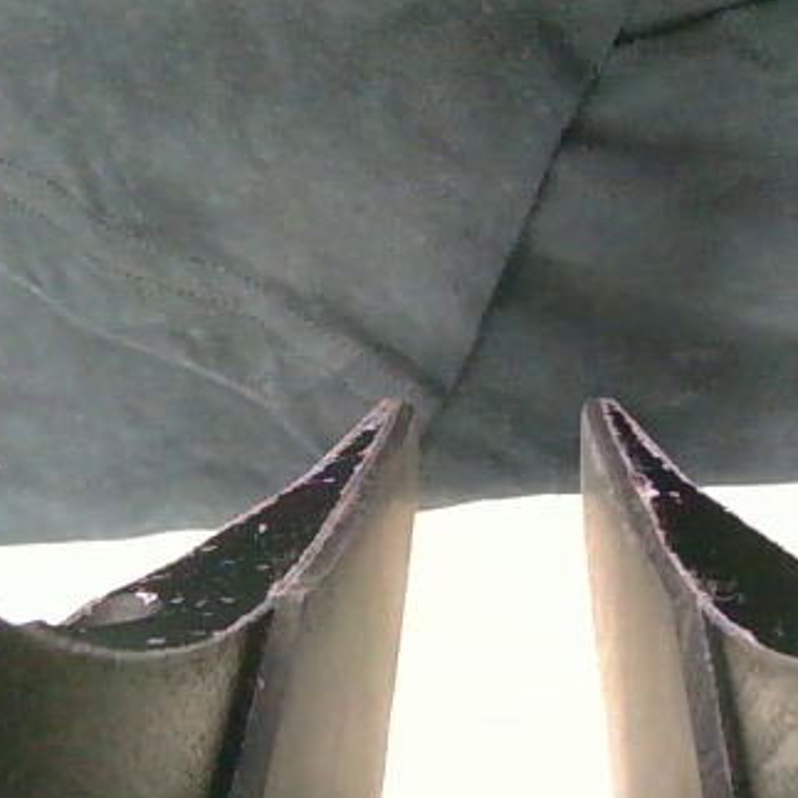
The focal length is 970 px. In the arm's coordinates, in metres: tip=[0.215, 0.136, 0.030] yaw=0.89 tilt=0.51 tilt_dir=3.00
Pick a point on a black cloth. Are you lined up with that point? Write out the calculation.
Black cloth: at (794, 67)
Spot straight below the gripper: (512, 386)
Offset right in the picture ~ 0.037 m
Offset up in the picture ~ 0.054 m
Picture right, in the arm's axes = (cos(yaw), sin(yaw)) = (cos(0.89), sin(0.89)) = (0.629, 0.777)
Picture up, in the arm's axes = (-sin(yaw), cos(yaw)) = (-0.777, 0.629)
Move = offset right * picture right + offset up * picture up = 0.037 * (0.629, 0.777) + 0.054 * (-0.777, 0.629) = (-0.019, 0.063) m
Goal = tip + move = (0.215, 0.136) + (-0.019, 0.063) = (0.196, 0.199) m
Length of the move = sqrt((-0.019)**2 + 0.063**2) = 0.066 m
Lined up (within 0.02 m)? 0.066 >= 0.02, so no
